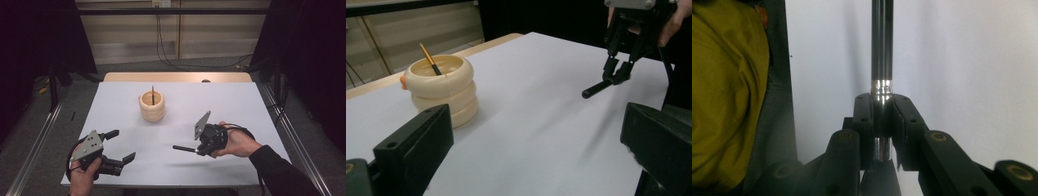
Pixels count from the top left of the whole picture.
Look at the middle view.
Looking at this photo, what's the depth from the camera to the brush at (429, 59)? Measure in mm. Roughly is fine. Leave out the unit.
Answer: 292
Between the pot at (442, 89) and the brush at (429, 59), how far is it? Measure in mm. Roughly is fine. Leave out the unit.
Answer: 80
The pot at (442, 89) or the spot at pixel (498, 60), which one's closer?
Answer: pot at (442, 89)
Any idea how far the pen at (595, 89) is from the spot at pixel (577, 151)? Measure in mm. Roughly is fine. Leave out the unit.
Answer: 96
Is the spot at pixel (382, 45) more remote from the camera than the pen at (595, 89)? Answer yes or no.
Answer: yes
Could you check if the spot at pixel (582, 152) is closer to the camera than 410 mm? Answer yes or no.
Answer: yes
